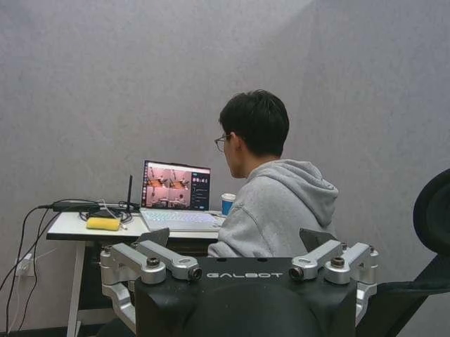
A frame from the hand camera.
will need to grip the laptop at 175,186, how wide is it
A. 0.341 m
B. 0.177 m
A
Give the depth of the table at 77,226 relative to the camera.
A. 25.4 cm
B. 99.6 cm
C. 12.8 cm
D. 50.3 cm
B
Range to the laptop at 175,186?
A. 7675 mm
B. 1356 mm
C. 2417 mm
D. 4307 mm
B
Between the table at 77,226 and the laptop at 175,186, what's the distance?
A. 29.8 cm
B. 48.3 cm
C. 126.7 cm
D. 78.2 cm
B
